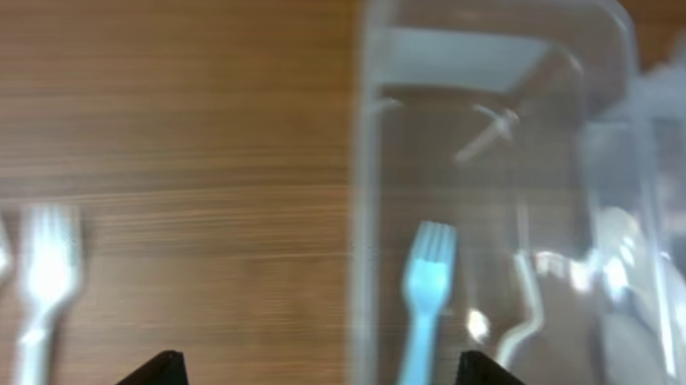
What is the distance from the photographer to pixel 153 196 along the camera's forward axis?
0.278 meters

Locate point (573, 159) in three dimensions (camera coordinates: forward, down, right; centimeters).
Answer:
(31.4, -2.2, 15.8)

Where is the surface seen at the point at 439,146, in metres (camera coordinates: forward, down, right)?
(0.307, -0.030, 0.065)

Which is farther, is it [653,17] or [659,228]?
[653,17]

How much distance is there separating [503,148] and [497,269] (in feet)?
0.273

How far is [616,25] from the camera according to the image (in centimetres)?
22.7

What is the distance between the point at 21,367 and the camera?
24.4 cm

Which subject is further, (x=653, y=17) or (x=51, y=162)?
(x=653, y=17)

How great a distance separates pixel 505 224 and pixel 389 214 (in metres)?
0.077

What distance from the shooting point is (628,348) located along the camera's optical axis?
28.0cm

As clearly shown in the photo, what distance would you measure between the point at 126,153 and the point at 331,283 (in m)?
0.156

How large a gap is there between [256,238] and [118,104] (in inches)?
5.05

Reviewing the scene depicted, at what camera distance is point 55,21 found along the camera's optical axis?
302 millimetres

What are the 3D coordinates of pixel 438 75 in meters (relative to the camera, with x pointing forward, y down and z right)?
(0.300, -0.077, 0.062)

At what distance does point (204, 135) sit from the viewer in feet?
0.958

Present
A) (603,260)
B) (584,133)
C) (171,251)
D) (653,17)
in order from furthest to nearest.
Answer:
(653,17) → (584,133) → (603,260) → (171,251)

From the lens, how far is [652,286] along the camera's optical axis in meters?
0.288

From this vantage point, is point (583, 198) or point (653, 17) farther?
point (653, 17)

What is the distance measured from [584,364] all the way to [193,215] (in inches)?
10.33

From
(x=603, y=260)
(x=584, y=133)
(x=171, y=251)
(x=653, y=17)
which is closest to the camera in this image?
(x=171, y=251)

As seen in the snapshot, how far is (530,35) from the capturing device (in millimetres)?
251

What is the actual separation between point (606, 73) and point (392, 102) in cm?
12.5

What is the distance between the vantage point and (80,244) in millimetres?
266
